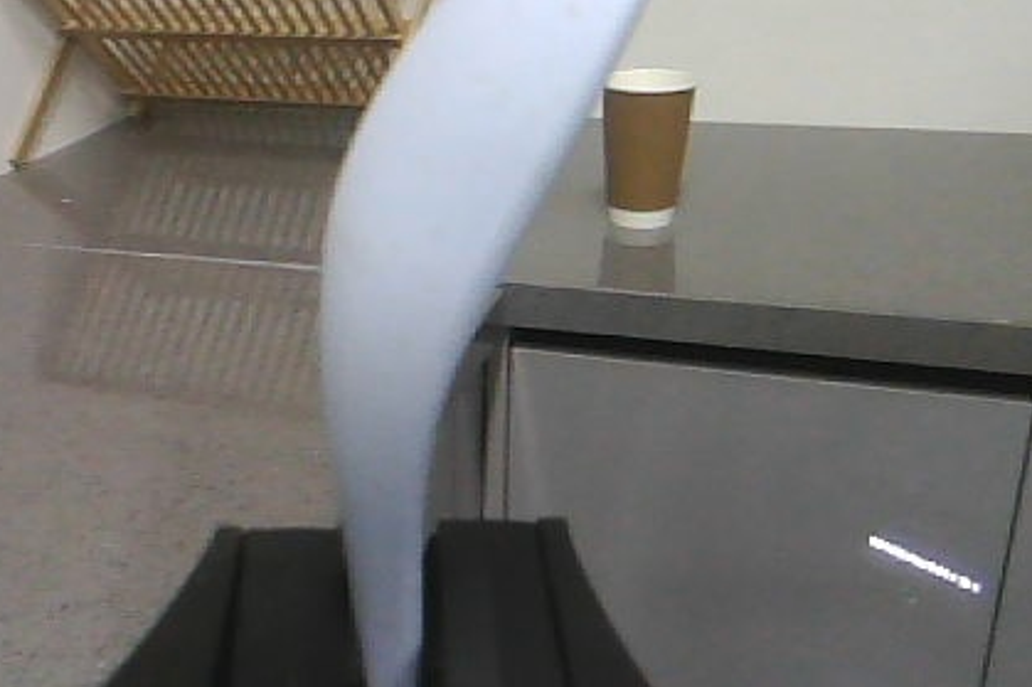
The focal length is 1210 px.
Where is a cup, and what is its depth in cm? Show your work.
Location: (649, 104)
Endpoints: (649, 70), (649, 227)
Span in pixels = 227 - 70 = 157 px
Real span ≈ 15.0 cm
Depth = focal length · real span / span in pixels = 1210 · 15.0 / 157 = 115.6 cm
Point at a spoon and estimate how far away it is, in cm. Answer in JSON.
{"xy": [469, 129], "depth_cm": 10.4}
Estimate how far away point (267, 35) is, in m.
1.380
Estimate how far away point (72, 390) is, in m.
0.865
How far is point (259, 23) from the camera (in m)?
1.371
